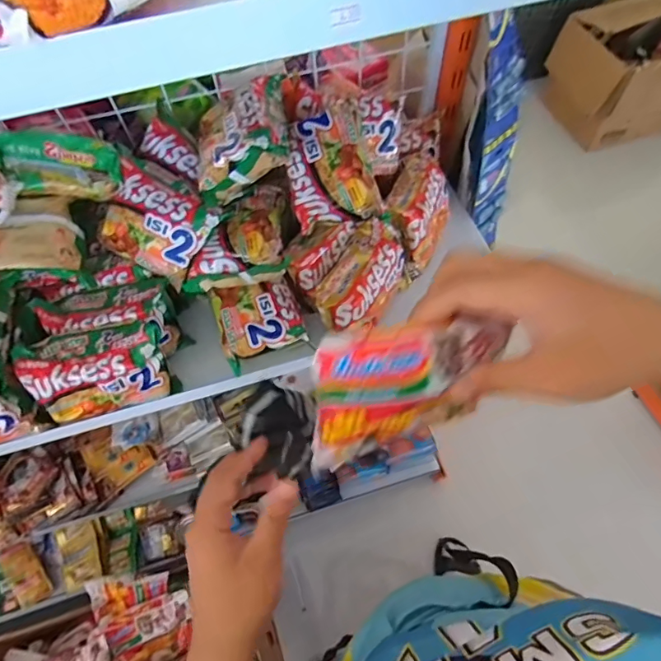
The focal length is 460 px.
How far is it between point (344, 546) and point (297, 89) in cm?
231.7

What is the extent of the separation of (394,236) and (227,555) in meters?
0.402

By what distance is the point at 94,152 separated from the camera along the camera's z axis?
0.524m

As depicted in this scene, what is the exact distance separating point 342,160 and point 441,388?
343 mm

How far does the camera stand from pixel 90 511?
86.7 cm

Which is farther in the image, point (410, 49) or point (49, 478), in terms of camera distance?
point (49, 478)

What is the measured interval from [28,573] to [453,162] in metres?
1.337

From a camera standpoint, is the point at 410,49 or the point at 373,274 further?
the point at 410,49

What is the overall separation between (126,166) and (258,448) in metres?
0.372

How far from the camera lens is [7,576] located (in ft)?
3.689

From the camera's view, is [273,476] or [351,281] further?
[351,281]

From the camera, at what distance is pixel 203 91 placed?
60.4cm

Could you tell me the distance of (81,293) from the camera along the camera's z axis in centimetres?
54.2

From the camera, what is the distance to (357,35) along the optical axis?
0.266m

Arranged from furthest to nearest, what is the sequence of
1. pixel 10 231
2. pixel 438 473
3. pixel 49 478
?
1. pixel 438 473
2. pixel 49 478
3. pixel 10 231

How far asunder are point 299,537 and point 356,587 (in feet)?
1.244

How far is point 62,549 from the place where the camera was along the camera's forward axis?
1.164m

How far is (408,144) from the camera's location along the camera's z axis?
662 mm

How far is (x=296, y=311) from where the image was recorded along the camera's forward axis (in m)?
0.573

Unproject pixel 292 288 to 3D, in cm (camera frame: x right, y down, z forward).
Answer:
(-4.8, -5.3, 58.6)

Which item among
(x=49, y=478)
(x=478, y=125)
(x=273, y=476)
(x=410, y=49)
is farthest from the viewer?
(x=49, y=478)

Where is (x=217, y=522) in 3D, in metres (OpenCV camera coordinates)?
(-0.078, 0.133, 0.322)

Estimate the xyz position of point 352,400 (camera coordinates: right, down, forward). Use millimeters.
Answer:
(12, 39, 259)
